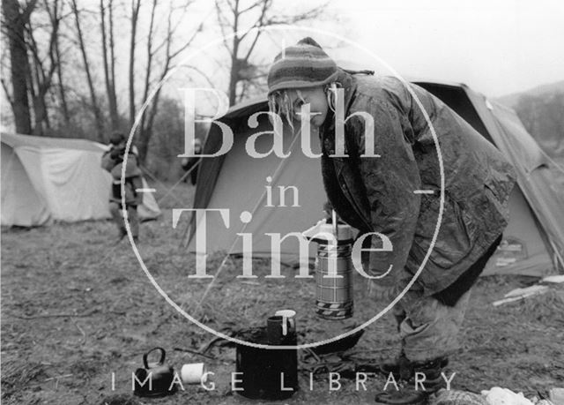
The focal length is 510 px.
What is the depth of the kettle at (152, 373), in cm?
272.1
